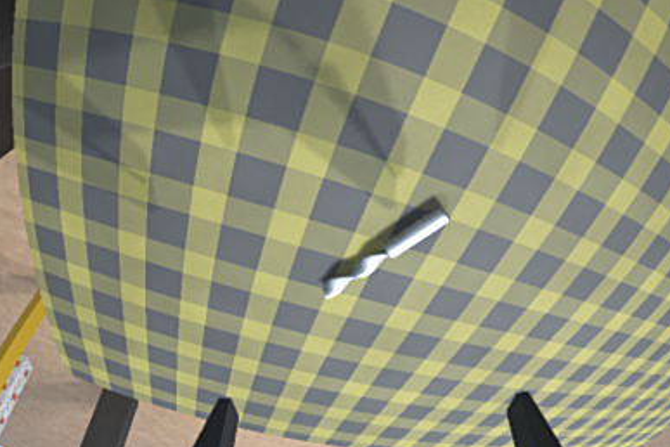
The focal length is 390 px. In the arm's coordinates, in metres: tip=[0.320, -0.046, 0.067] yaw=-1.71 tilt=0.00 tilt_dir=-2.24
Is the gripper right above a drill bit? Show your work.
Drill bit: pixel (390, 248)
Going straight down, the gripper lands at: (367, 266)
Gap right in the image: about 0.009 m
Gap up in the image: about 0.016 m
Image right, in the arm's axes = (cos(yaw), sin(yaw)) = (cos(-1.71), sin(-1.71)) = (-0.139, -0.990)
Image up, in the arm's axes = (-sin(yaw), cos(yaw)) = (0.990, -0.139)
Move = gap right * image right + gap up * image up = 0.009 * (-0.139, -0.990) + 0.016 * (0.990, -0.139) = (0.015, -0.011) m
Goal = tip + move = (0.320, -0.046) + (0.015, -0.011) = (0.335, -0.057) m
Length of the move = sqrt(0.015^2 + (-0.011)^2) = 0.019 m
Lined up (within 0.02 m)? 0.019 < 0.02, so yes
